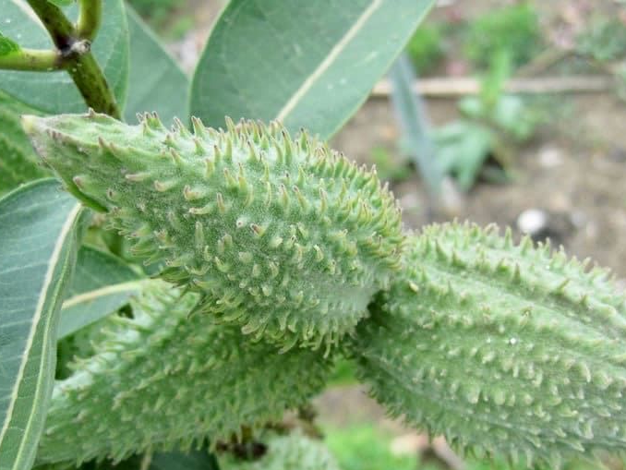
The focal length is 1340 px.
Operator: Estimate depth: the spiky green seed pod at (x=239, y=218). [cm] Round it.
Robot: around 27 centimetres
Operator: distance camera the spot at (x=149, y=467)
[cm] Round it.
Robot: around 35 centimetres
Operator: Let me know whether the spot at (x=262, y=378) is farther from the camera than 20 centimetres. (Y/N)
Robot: Y
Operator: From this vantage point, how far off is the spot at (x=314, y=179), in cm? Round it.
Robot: around 28 centimetres
